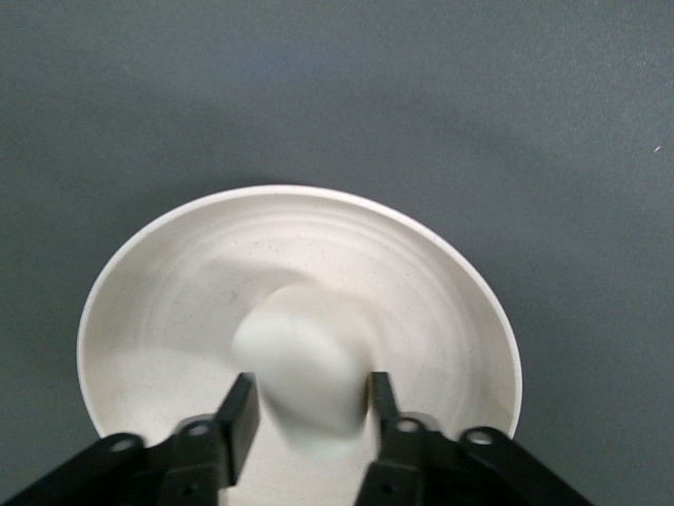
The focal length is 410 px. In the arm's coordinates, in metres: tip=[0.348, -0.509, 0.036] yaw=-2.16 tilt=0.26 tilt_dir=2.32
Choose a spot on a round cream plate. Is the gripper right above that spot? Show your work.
Round cream plate: pixel (167, 284)
Where the gripper would land: (315, 408)
Error right in the picture ~ -0.068 m
Error up in the picture ~ 0.042 m
Picture right, in the arm's axes = (cos(yaw), sin(yaw)) = (cos(-2.16), sin(-2.16)) = (-0.556, -0.831)
Picture up, in the arm's axes = (-sin(yaw), cos(yaw)) = (0.831, -0.556)
Move = error right * picture right + error up * picture up = -0.068 * (-0.556, -0.831) + 0.042 * (0.831, -0.556) = (0.073, 0.033) m
Goal = tip + move = (0.348, -0.509) + (0.073, 0.033) = (0.421, -0.476) m
Distance to move = sqrt(0.073**2 + 0.033**2) = 0.080 m
Lined up (within 0.02 m)? 0.080 >= 0.02, so no
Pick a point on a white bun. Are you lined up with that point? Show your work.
White bun: pixel (301, 353)
Where the gripper would land: (315, 408)
Error right in the picture ~ -0.006 m
Error up in the picture ~ 0.021 m
Picture right, in the arm's axes = (cos(yaw), sin(yaw)) = (cos(-2.16), sin(-2.16)) = (-0.556, -0.831)
Picture up, in the arm's axes = (-sin(yaw), cos(yaw)) = (0.831, -0.556)
Move = error right * picture right + error up * picture up = -0.006 * (-0.556, -0.831) + 0.021 * (0.831, -0.556) = (0.021, -0.007) m
Goal = tip + move = (0.348, -0.509) + (0.021, -0.007) = (0.369, -0.516) m
Distance to move = sqrt(0.021**2 + (-0.007)**2) = 0.022 m
Lined up (within 0.02 m)? 0.022 >= 0.02, so no
